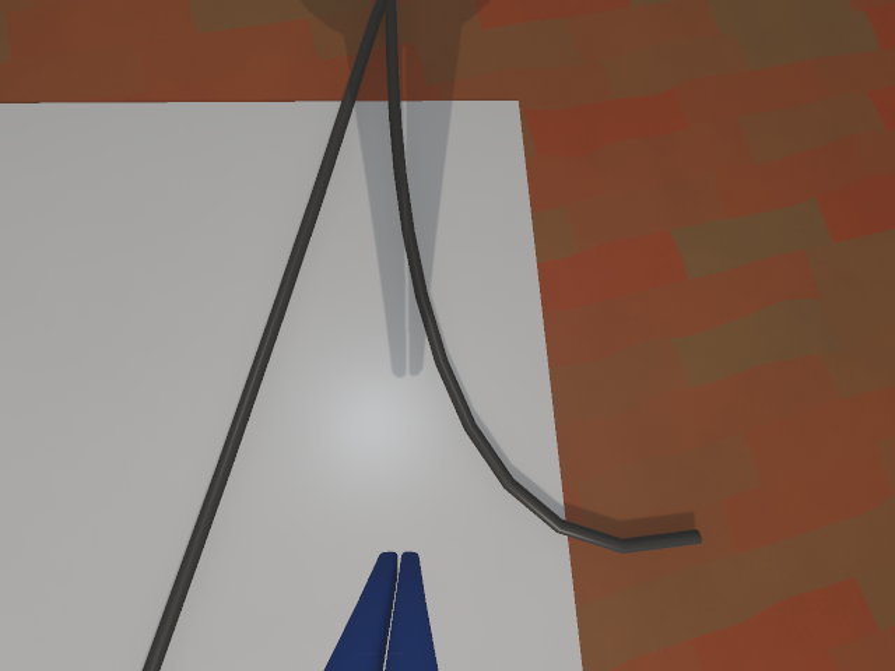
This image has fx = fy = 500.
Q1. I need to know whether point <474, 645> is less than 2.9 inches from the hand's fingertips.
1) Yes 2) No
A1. 1

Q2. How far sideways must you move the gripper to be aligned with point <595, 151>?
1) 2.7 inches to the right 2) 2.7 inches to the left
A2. 1

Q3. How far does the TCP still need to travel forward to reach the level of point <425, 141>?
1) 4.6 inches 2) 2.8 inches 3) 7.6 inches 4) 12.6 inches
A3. 2

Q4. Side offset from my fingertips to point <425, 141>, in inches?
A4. 0.2 inches to the right

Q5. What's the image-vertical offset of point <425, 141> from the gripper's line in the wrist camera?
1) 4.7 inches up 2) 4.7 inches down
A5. 1

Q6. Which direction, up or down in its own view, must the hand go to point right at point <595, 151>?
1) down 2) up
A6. 2

